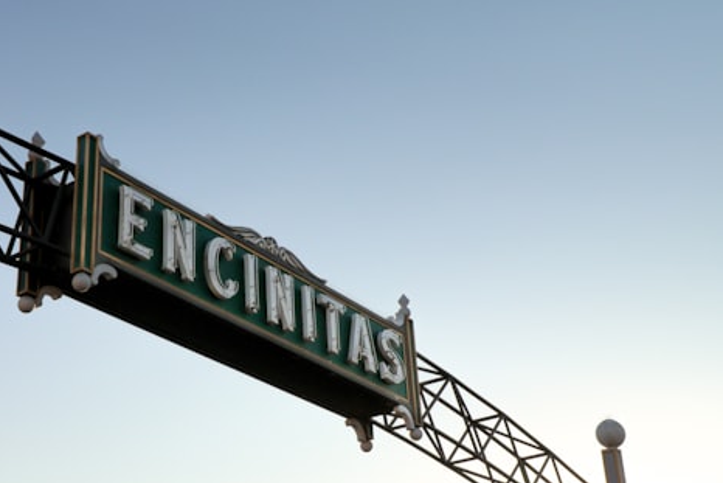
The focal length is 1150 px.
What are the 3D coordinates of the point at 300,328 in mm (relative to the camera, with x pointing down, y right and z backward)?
(1130, -804, -14899)

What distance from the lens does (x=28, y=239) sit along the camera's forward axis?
11.7 meters

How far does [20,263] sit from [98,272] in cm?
81

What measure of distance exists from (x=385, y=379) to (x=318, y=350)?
1732mm

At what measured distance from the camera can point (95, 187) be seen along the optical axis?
1215 cm

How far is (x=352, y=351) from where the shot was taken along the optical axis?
52.3ft

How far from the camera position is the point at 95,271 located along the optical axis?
1180 cm

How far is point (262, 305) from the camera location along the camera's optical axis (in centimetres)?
1423

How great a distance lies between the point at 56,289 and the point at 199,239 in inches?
82.6

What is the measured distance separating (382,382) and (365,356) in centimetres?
53

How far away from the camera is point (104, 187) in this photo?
486 inches

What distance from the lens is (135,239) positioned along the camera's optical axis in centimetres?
1251

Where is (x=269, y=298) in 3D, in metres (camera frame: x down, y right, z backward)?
(0.72, -1.16, -14.32)

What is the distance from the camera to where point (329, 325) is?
15.6 m

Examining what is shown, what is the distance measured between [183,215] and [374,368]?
4305mm

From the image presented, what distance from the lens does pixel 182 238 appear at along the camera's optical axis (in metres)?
13.2

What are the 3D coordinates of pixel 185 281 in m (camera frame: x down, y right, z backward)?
(0.46, -2.02, -13.03)
